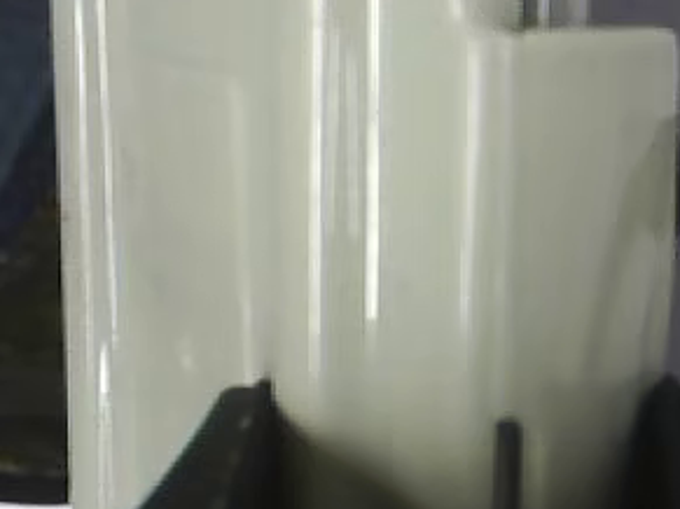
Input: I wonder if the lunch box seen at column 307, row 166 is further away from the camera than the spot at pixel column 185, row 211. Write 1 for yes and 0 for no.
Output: 0
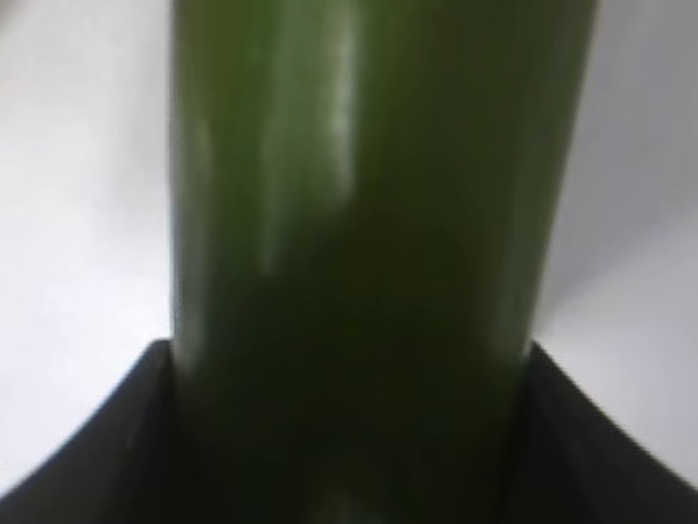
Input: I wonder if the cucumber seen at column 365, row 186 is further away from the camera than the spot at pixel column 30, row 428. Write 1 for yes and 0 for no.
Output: 0
